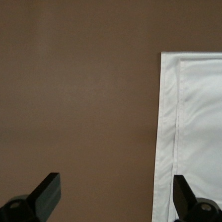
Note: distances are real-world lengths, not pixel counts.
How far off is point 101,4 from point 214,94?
0.339 m

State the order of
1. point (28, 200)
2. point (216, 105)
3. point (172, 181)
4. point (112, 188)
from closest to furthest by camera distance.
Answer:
point (28, 200)
point (216, 105)
point (172, 181)
point (112, 188)

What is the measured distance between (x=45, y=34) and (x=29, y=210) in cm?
45.9

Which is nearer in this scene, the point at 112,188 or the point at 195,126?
the point at 195,126

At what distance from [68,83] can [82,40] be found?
10.9 cm

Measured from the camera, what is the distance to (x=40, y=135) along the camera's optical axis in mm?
507

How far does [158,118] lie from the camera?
1.492 feet

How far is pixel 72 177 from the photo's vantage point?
50.4cm

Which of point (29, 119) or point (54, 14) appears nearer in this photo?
point (54, 14)

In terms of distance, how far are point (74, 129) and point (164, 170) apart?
0.802 feet

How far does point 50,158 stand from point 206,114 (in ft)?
1.321

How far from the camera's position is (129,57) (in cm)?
45.4

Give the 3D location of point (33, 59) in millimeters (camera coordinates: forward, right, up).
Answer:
(492, -191, 126)

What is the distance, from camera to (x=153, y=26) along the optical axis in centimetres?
43.9

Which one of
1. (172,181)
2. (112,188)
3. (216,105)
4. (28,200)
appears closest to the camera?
(28,200)

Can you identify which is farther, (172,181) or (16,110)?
(16,110)

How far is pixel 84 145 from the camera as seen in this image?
491 mm

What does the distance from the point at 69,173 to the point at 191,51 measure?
42.3 centimetres

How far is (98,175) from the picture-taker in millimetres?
492

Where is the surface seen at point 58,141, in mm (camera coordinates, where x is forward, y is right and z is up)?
(501, -132, -77)

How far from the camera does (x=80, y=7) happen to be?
462 millimetres

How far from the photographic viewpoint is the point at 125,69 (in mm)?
458

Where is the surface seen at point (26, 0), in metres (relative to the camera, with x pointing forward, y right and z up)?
(0.482, -0.204, 0.266)
